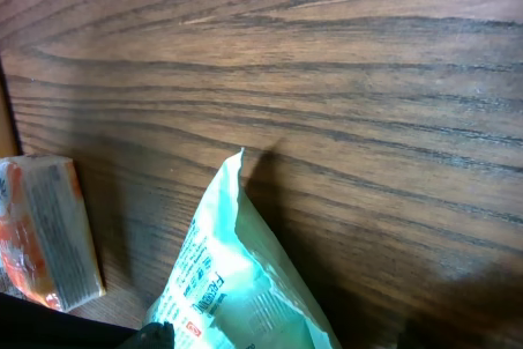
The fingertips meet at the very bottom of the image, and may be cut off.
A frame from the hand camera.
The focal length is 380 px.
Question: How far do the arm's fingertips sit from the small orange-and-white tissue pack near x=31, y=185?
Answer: Roughly 0.141 metres.

